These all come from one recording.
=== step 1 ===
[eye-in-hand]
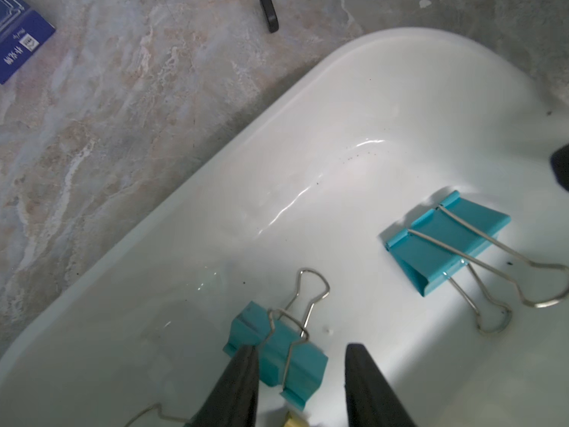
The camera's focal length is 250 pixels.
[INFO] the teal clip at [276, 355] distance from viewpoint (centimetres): 12.9
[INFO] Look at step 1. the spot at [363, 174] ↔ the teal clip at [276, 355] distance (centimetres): 10.6
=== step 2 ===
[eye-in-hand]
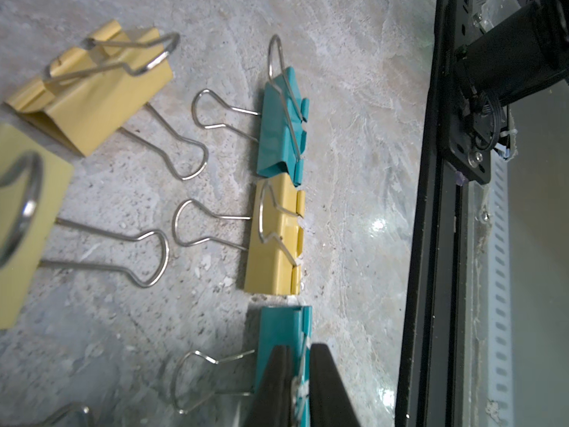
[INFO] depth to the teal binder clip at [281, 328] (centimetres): 10.7
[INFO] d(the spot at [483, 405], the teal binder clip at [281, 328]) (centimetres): 18.4
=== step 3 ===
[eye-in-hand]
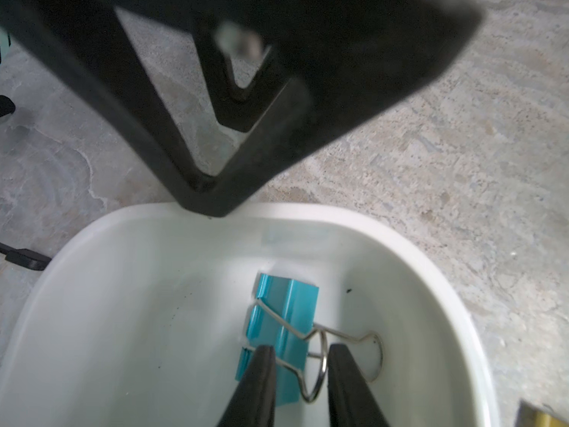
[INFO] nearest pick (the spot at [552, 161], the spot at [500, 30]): spot at [552, 161]
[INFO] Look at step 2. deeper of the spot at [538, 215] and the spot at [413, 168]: spot at [538, 215]
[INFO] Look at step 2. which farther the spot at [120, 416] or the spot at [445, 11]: spot at [445, 11]
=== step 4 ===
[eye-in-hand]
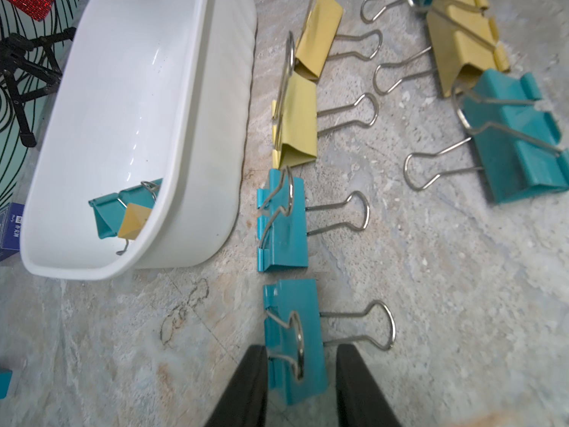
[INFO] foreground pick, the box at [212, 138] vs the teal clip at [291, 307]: teal clip
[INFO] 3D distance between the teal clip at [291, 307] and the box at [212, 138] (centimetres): 9.9
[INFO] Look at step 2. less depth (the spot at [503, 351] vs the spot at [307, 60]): spot at [307, 60]
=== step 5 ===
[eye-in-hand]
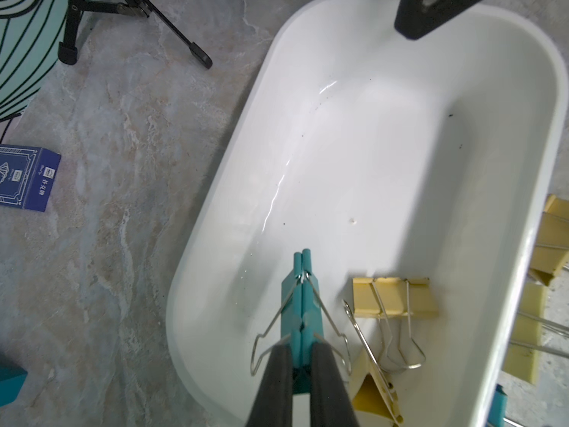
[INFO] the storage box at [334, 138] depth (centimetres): 20.9
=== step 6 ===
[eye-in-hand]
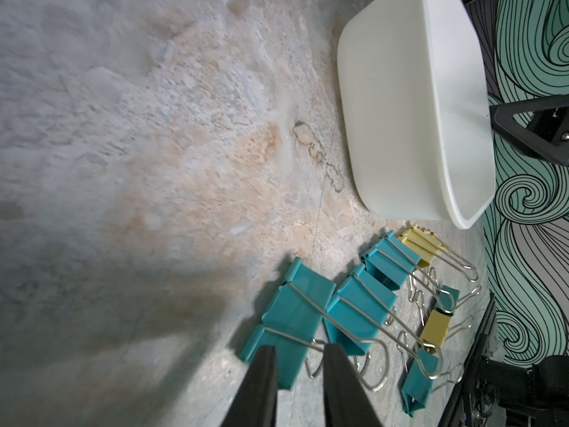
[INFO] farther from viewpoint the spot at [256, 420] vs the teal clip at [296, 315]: teal clip at [296, 315]
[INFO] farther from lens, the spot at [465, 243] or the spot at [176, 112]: spot at [465, 243]
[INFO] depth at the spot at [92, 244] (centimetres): 8.1
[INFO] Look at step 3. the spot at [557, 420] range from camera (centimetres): 9.4
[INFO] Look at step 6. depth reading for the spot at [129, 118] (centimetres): 9.0
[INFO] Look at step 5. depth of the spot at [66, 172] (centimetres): 28.5
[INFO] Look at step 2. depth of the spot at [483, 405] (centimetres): 17.7
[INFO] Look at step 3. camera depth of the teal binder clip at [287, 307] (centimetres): 13.0
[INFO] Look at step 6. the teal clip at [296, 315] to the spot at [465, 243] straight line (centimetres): 45.0
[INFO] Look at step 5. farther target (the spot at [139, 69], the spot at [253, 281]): spot at [139, 69]
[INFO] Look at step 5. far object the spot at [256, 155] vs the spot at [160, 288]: spot at [160, 288]
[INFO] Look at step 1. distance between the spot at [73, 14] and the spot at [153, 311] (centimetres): 25.0
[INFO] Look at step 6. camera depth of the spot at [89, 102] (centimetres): 8.3
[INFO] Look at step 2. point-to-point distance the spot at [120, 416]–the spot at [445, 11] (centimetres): 40.5
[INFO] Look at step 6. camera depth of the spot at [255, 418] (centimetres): 6.4
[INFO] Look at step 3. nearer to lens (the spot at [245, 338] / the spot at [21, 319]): spot at [21, 319]
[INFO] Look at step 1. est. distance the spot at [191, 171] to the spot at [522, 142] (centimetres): 18.4
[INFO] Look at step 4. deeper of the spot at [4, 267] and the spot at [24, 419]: spot at [4, 267]
